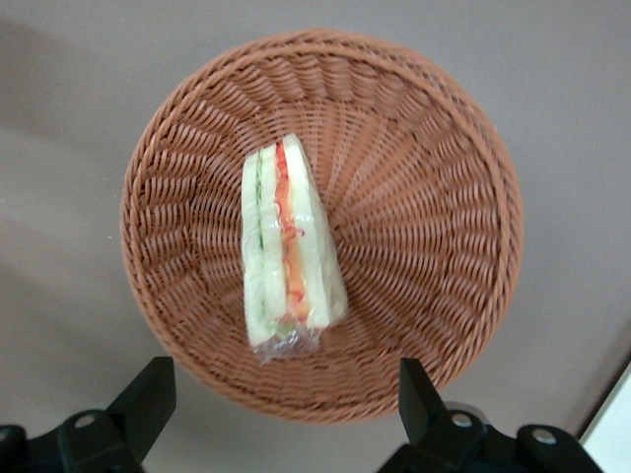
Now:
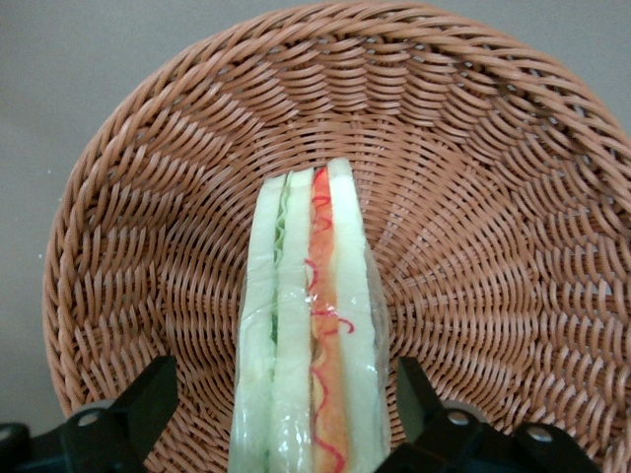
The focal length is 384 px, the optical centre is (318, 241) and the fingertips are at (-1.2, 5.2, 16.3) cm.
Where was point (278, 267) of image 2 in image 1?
[259, 208]
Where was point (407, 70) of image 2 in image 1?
[321, 69]
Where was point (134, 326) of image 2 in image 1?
[181, 270]
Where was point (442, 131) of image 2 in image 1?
[358, 102]
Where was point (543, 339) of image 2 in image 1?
[455, 232]
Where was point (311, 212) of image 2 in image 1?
[276, 172]
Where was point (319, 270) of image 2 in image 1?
[282, 204]
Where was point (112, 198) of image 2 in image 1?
[152, 187]
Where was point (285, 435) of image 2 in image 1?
[272, 291]
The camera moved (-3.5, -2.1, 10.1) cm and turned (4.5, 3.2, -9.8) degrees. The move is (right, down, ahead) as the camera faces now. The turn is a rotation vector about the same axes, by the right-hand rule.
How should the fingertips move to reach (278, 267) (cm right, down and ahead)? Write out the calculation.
Same point in image 1: (259, 208)
Lens distortion: small
With the camera's turn undone = (259, 208) rotated by (-4.5, -3.2, 9.8) degrees = (241, 226)
Parallax in y = 226 - 267 = -41 px
Pixels from centre = 226 - 241 = -15 px
Depth = (focal length * move down - pixels from centre * move ahead) / parallax = (384 * (-2.1) - (-15) * 10.1) / (-41) = (-806.4 - (-151.5)) / (-41) = -654.9 / (-41) = 16.0 cm
Right of the camera = (x - centre x) * depth / focal length = (278 - 318) * 16.0 / 384 = -1.7 cm
Down from the camera = (y - centre y) * depth / focal length = (267 - 241) * 16.0 / 384 = 1.1 cm
From the fingertips = (right, down, depth) - fingertips = (-1.7, 1.1, 16.0) - (-1.2, 5.2, 16.3) = (-0.5, -4.1, -0.3) cm
Between the fingers? no
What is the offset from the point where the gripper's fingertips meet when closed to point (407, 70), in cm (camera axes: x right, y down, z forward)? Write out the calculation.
Same point in image 1: (321, 69)
Lens distortion: small
With the camera's turn undone = (321, 69) rotated by (-4.5, -3.2, 9.8) degrees = (326, 105)
Parallax in x = 326 - 407 = -81 px
Pixels from centre = 326 - 318 = 8 px
Depth = (focal length * move right - pixels from centre * move ahead) / parallax = (384 * (-3.5) - 8 * 10.1) / (-81) = (-1344 - 80.8) / (-81) = -1424.8 / (-81) = 17.6 cm
Right of the camera = (x - centre x) * depth / focal length = (407 - 318) * 17.6 / 384 = 4.1 cm
Down from the camera = (y - centre y) * depth / focal length = (70 - 241) * 17.6 / 384 = -7.8 cm
From the fingertips = (right, down, depth) - fingertips = (4.1, -7.8, 17.6) - (-1.2, 5.2, 16.3) = (5.3, -13.0, 1.3) cm
Between the fingers? no
